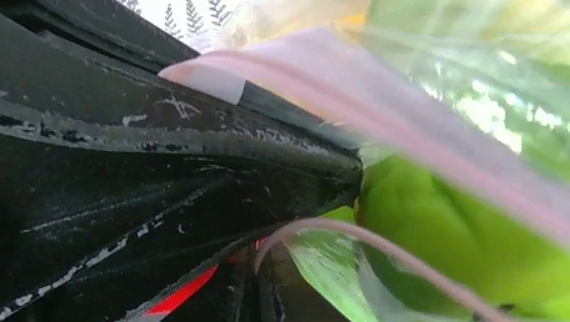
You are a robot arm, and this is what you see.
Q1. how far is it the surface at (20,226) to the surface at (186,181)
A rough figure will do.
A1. 1 inch

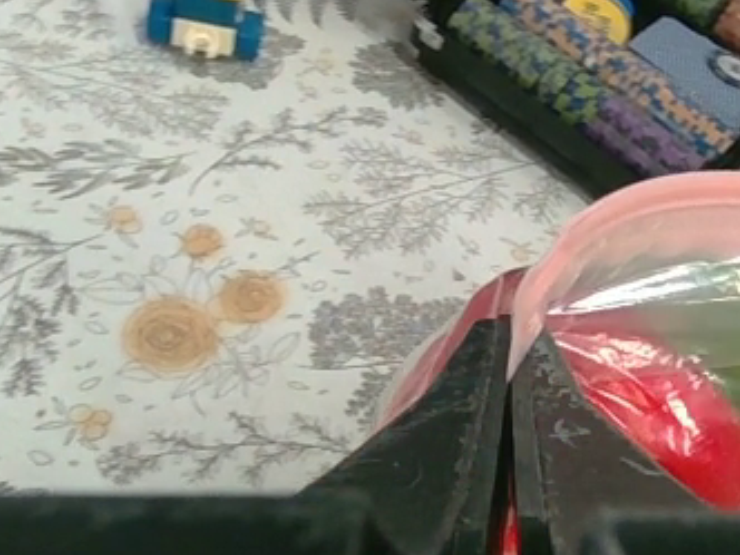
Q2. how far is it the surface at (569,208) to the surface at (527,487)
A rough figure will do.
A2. 19 inches

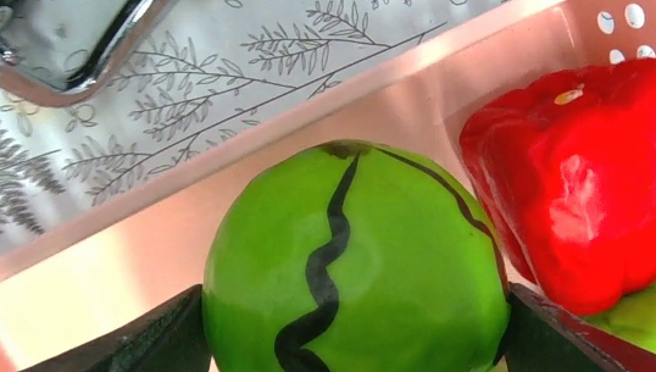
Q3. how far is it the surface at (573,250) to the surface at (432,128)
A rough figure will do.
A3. 3 inches

